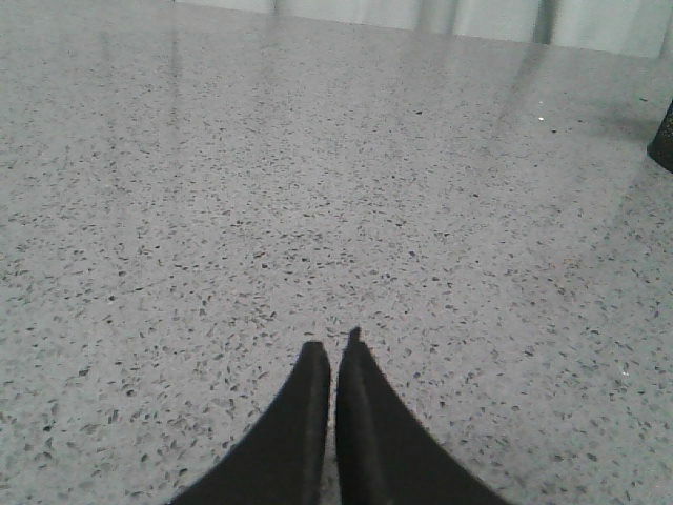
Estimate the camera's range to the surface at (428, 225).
Depth: 256 mm.

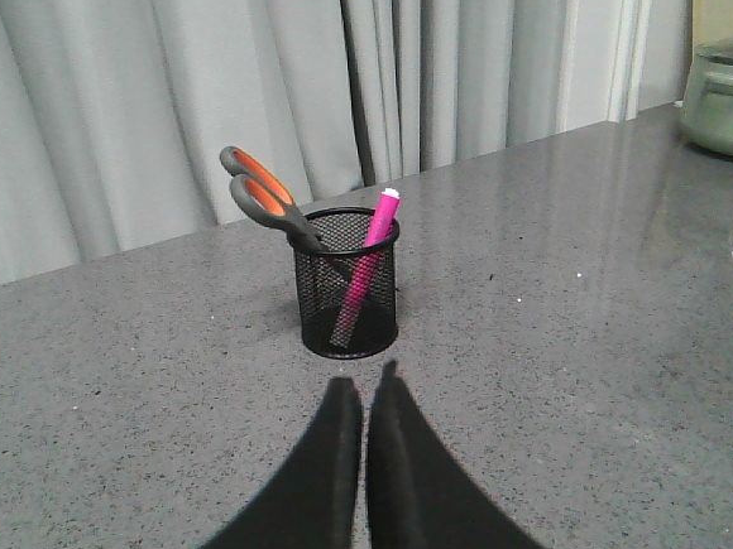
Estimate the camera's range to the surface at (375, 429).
Depth: 96 mm.

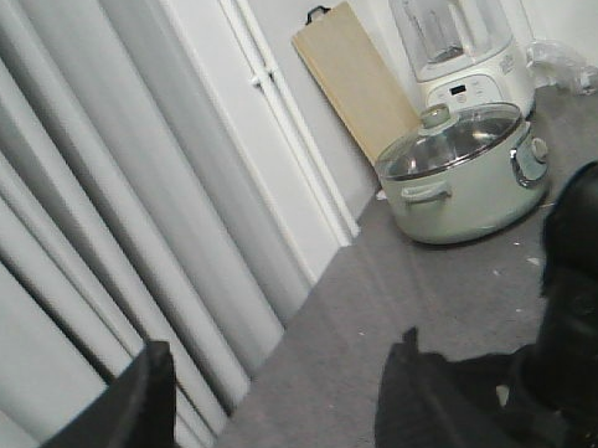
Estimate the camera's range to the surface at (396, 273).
Depth: 979 mm.

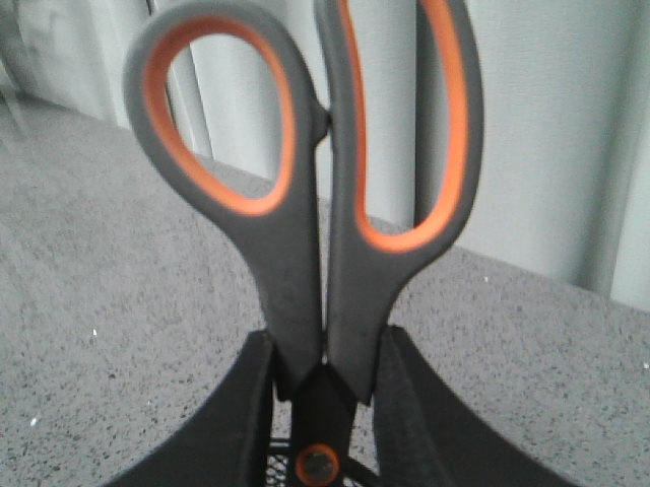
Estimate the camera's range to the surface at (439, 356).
Depth: 303 mm.

